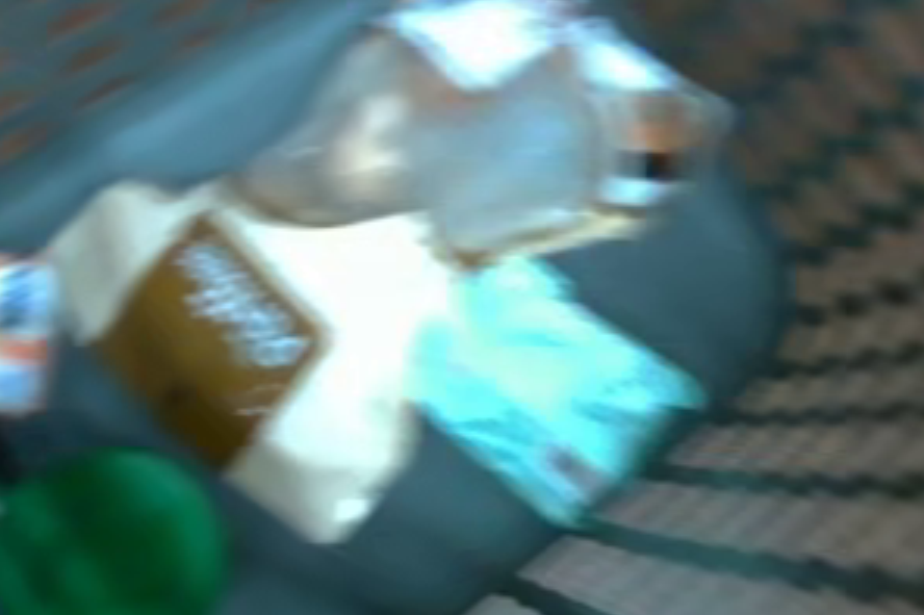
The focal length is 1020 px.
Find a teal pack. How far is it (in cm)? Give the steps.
Pixel: (547, 391)
Endpoints: (481, 464), (599, 322)
Span in the image = √((599 - 481)² + (464 - 322)²) = 185 px
Real span ≈ 7.0 cm
Depth = focal length × real span / span in the image = 1020 × 7.0 / 185 = 38.6 cm
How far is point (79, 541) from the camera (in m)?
0.289
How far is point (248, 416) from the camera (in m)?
0.340
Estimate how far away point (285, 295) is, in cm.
33.2
